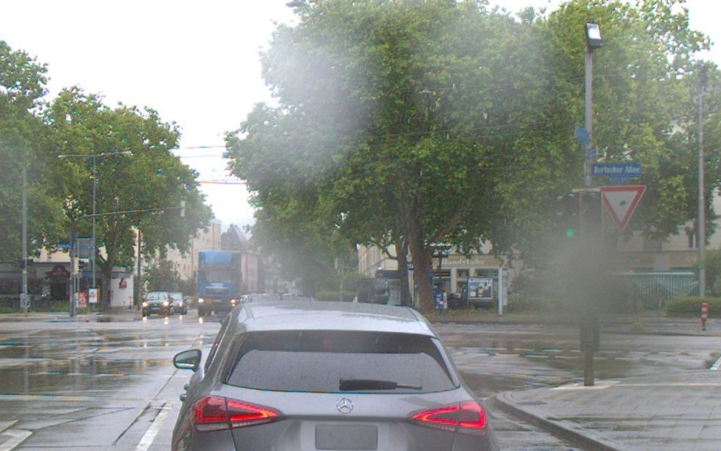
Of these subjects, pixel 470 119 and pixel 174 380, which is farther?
pixel 470 119

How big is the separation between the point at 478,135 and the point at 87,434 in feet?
204

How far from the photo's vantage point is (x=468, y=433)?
579 cm

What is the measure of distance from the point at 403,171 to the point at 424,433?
62.7m

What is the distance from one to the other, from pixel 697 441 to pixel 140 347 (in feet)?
23.5

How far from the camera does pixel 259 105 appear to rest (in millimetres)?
68160

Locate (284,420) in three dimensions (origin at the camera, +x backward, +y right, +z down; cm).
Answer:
(-578, -37, 90)

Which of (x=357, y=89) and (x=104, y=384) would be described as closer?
(x=104, y=384)

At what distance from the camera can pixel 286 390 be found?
5.80 metres

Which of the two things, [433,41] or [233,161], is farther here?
[233,161]

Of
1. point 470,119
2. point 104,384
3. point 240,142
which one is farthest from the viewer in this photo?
point 240,142

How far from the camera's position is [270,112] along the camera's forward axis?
6812 cm

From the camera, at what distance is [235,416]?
18.9 ft

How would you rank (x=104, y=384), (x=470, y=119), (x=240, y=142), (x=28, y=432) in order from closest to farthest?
1. (x=104, y=384)
2. (x=28, y=432)
3. (x=470, y=119)
4. (x=240, y=142)

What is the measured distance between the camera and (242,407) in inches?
227

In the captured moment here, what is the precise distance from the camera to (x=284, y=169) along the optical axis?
6457 cm

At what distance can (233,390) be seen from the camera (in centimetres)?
578

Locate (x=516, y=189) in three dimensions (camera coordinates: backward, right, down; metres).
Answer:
(-60.81, 7.80, -1.70)

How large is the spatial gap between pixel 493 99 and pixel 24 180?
32.0m

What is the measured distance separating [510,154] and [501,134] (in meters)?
1.32

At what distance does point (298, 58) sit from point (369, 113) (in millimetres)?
11431

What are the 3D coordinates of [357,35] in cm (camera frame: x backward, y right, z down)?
(-6210, -17, -933)

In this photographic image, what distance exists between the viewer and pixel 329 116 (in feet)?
206
